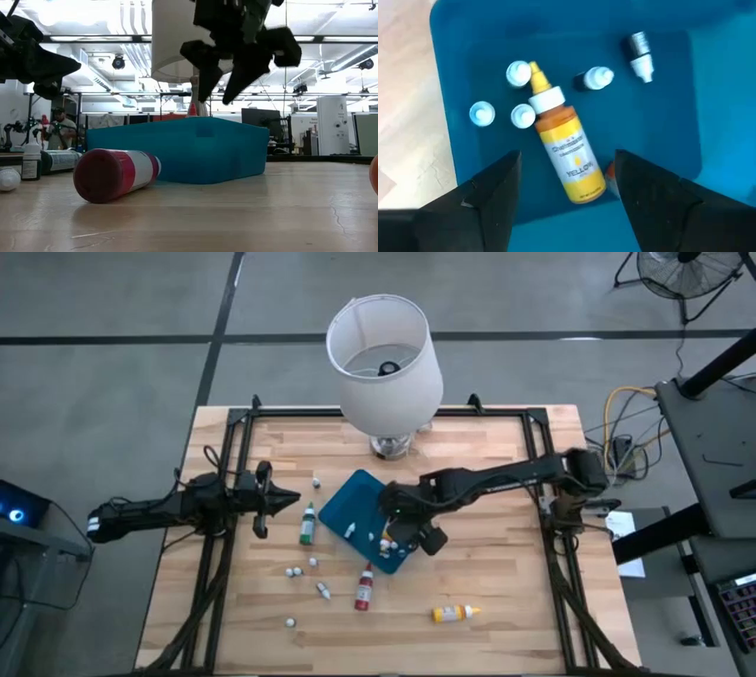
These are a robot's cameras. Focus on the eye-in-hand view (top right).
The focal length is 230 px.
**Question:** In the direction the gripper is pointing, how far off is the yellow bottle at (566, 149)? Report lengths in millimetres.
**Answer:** Close to 70 millimetres.

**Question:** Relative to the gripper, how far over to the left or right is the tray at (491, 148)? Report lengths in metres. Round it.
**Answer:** Roughly 0.06 metres to the left.

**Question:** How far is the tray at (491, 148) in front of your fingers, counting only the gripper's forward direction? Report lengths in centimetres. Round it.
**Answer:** That'd be 9 centimetres.

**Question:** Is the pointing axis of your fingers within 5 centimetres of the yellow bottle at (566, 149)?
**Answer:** Yes.

